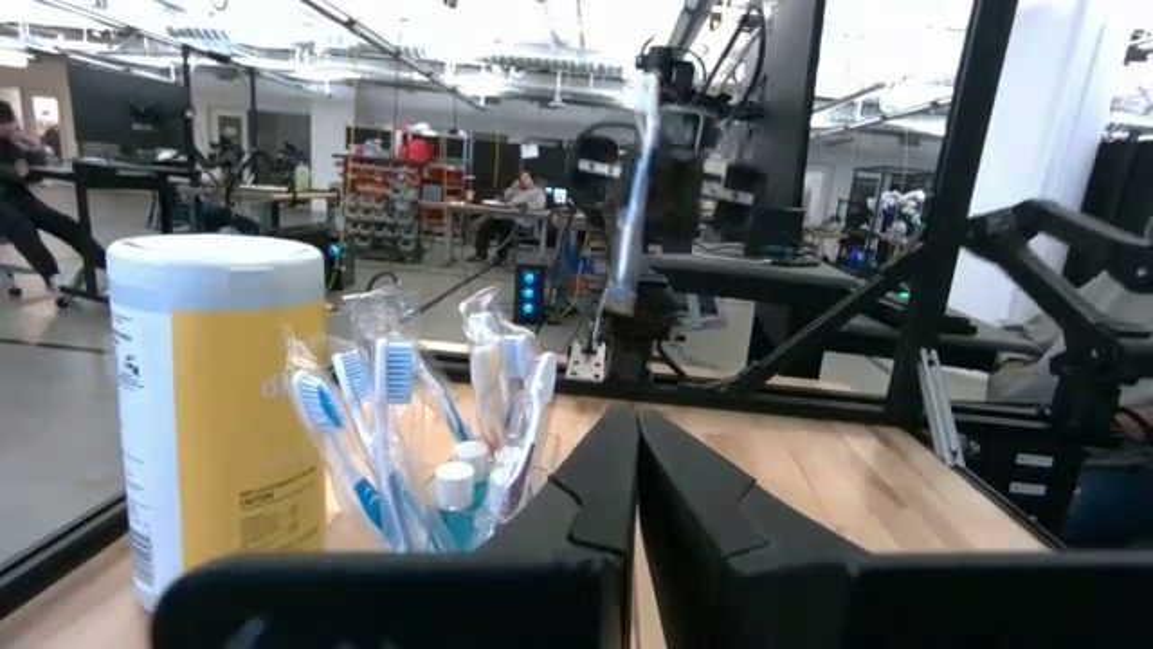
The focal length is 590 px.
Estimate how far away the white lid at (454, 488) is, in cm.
35.1
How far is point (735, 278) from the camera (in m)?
1.116
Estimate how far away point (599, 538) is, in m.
0.061
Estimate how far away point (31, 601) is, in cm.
36.6
